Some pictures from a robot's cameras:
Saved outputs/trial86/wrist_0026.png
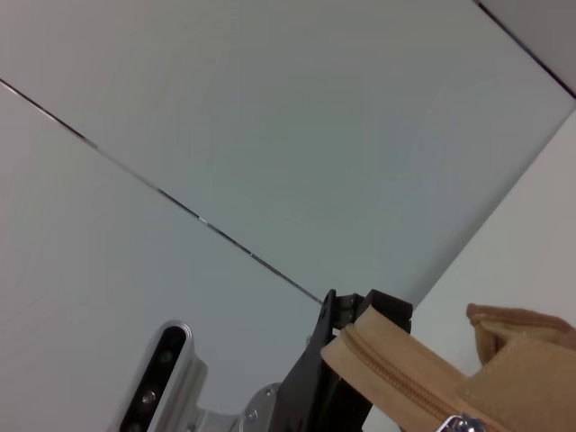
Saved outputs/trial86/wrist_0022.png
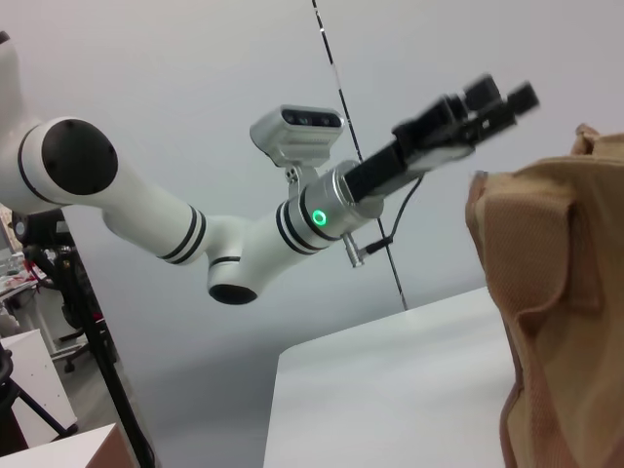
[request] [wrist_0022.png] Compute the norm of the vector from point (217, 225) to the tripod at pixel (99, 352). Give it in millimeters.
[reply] That's roughly 1143 millimeters.
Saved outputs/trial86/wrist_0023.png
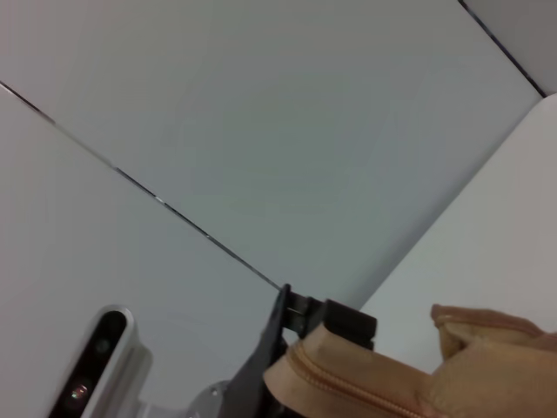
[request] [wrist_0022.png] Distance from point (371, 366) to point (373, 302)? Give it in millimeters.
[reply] About 173 millimeters, straight-line.
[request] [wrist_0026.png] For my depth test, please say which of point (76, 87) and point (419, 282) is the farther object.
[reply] That would be point (419, 282).
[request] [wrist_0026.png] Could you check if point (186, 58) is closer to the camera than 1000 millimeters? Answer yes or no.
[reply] yes
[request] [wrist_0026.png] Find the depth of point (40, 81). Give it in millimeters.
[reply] 597 millimeters from the camera.
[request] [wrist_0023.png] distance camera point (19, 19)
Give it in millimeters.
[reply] 540 millimeters, roughly.
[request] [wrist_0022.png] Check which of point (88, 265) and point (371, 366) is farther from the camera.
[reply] The more distant is point (88, 265).
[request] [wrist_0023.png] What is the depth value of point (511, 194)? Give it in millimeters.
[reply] About 579 millimeters from the camera.
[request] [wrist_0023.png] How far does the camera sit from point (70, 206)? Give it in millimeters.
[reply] It's about 596 millimeters away.
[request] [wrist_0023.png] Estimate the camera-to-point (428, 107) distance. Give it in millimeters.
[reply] Looks like 649 millimeters.
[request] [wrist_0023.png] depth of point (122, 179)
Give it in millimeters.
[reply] Around 602 millimeters.
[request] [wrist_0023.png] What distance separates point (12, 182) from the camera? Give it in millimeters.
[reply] Looks like 576 millimeters.
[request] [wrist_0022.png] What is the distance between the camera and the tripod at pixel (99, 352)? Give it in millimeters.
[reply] 1581 millimeters, roughly.
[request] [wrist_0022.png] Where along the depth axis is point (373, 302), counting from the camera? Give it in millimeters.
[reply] Around 842 millimeters.
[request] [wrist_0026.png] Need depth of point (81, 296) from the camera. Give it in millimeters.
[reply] 651 millimeters or so.
